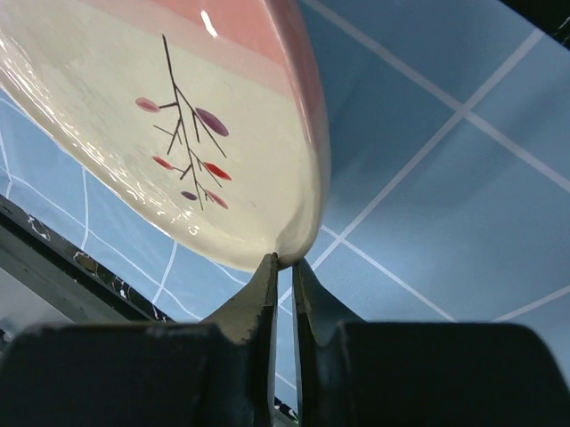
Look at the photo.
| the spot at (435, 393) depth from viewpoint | 3.0 cm |
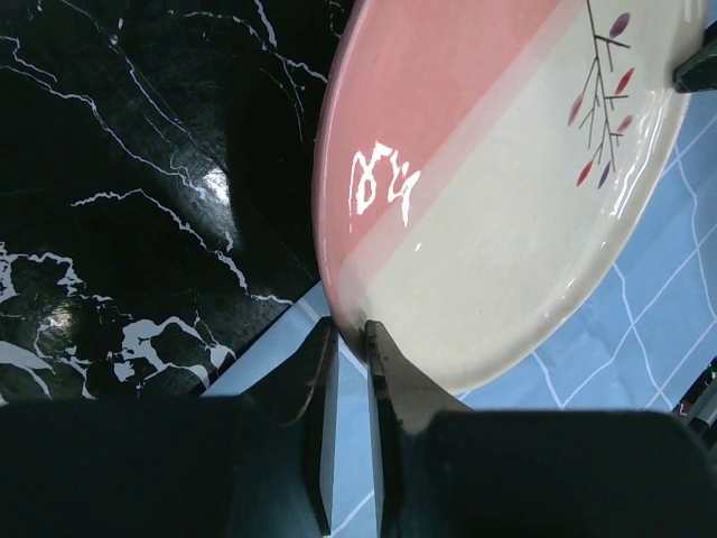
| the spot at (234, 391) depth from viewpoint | 17.8 cm |
